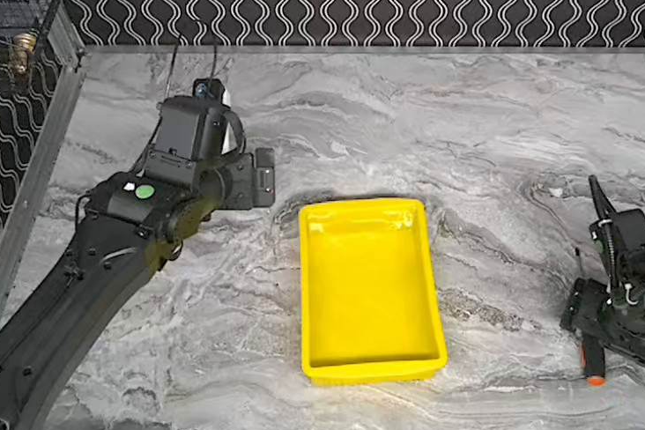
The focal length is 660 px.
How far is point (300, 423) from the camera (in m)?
0.827
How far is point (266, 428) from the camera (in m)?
0.823
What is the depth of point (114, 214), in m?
0.549
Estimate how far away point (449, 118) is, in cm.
113.5
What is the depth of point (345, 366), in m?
0.806
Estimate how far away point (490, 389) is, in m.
0.853
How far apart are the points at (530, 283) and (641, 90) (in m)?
0.451
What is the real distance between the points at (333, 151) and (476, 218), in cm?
25.7
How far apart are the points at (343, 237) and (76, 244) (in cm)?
52.4
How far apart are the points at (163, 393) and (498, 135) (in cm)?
64.6
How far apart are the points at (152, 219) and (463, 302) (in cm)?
52.7
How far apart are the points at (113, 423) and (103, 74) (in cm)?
61.5
